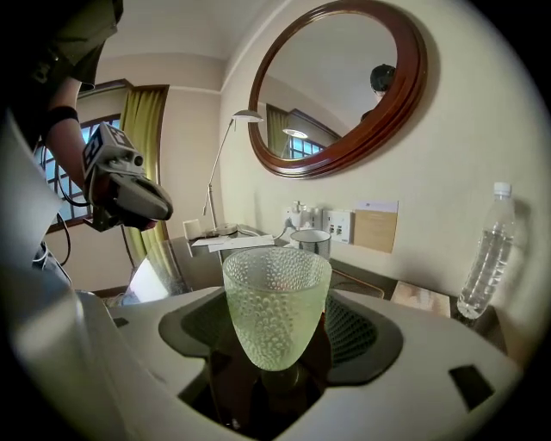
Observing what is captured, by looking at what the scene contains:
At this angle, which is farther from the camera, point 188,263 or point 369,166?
point 188,263

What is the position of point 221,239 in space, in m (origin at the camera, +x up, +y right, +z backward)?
(-0.079, -0.266, -0.579)

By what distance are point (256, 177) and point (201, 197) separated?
0.837 meters

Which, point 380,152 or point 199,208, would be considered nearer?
point 380,152

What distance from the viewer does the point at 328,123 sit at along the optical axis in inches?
11.75

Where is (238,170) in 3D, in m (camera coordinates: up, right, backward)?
(0.378, -0.290, -0.878)

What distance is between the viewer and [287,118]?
16.79 inches

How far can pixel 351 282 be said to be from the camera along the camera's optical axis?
0.222 metres

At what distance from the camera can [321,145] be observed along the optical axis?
328 mm

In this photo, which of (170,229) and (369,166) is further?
(170,229)

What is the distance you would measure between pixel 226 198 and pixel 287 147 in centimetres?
90.3

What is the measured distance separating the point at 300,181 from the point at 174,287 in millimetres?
485

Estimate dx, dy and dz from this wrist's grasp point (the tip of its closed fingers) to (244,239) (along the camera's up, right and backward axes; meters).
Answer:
(-0.021, -0.141, -0.457)

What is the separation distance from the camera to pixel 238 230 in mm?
730

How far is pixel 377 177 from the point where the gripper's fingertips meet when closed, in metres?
0.312

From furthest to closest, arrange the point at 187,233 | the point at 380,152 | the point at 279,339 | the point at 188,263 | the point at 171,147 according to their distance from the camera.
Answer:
the point at 171,147 → the point at 187,233 → the point at 188,263 → the point at 380,152 → the point at 279,339

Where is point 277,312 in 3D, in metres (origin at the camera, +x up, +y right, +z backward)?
(-0.048, 0.000, -0.061)

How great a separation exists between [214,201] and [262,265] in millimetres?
1372

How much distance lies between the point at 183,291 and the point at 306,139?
0.541 meters

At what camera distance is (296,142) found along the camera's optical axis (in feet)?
1.333

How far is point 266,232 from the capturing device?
0.676 meters

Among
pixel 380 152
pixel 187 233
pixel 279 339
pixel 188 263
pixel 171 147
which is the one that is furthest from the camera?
pixel 171 147

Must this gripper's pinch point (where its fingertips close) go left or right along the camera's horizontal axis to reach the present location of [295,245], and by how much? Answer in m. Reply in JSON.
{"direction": "right", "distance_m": 0.037}

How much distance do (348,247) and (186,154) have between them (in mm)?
1513

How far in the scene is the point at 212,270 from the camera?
1.075ft

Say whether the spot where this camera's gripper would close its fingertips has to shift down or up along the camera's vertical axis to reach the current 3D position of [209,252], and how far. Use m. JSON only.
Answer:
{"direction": "down", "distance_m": 0.057}

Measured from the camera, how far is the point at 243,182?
2.731ft
